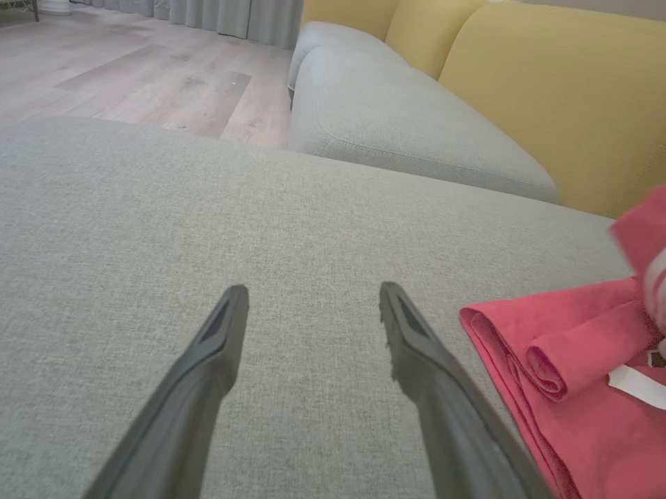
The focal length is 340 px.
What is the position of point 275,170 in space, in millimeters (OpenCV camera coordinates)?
(-62, -84, 363)

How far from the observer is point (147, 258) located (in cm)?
21.8

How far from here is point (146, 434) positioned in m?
0.055

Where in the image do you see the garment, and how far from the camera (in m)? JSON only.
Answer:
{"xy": [569, 388], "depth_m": 0.190}

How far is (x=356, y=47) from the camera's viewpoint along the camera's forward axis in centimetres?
165.5

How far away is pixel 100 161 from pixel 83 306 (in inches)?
7.22

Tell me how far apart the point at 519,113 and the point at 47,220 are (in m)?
1.121

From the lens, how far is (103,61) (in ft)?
5.688

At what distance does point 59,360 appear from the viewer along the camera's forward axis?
0.510ft

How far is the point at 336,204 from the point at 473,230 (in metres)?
0.143

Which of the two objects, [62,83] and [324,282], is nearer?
[324,282]

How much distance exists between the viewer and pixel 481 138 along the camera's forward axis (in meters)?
0.789

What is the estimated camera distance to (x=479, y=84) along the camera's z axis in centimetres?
122.5

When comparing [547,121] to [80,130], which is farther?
[547,121]

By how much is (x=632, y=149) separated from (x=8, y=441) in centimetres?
93.6

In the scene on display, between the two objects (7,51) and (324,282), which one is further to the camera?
(7,51)

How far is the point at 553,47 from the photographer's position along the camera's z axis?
3.031 ft

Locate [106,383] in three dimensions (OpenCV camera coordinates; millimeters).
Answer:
(-111, 65, 154)
